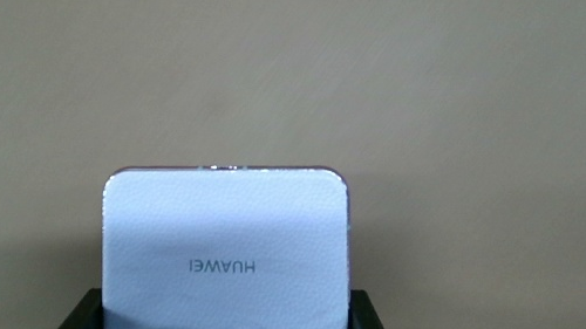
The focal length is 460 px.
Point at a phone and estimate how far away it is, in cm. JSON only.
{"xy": [226, 258], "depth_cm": 12.7}
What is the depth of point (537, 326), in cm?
16.3
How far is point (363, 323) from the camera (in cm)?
12.7
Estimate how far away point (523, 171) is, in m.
0.17
